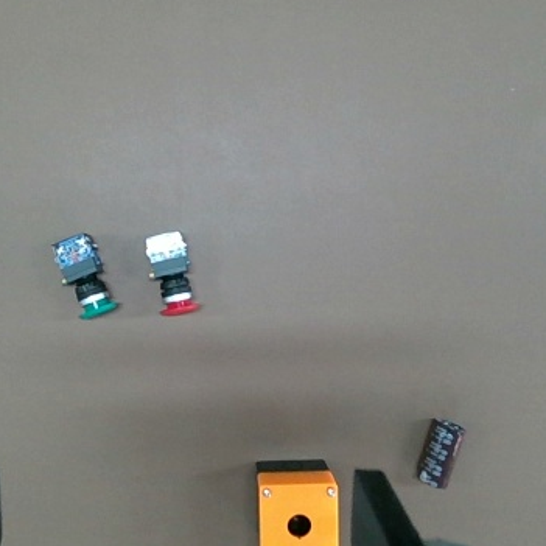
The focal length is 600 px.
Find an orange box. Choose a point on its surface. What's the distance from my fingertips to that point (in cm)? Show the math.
Where the fingertips would meet: pixel (182, 484), depth ≈ 16.4 cm
Orange box: pixel (299, 489), depth ≈ 54.7 cm
Ahead = object depth - fingertip depth = 54.7 - 16.4 = 38.3 cm
Right of the fingertips ≈ 8.1 cm
Down from the fingertips ≈ 14.4 cm
Distance = √(ahead² + right² + down²) = √(38.3² + 8.1² + 14.4²) = 41.7 cm
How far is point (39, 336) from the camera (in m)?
0.603
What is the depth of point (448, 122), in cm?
59.4
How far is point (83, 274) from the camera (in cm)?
57.1
